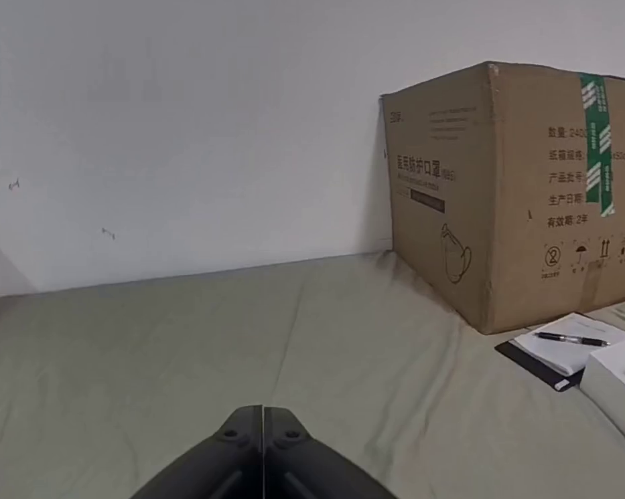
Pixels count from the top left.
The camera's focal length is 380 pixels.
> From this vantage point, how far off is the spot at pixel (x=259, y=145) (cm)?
about 112.3 cm
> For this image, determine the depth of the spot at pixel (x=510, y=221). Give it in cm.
about 63.2 cm
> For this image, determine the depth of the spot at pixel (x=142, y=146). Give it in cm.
about 106.7 cm
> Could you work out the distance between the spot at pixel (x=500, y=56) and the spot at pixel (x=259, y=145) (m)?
about 0.899 m
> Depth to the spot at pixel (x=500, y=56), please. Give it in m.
about 1.130 m
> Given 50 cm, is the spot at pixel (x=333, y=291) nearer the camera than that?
nope
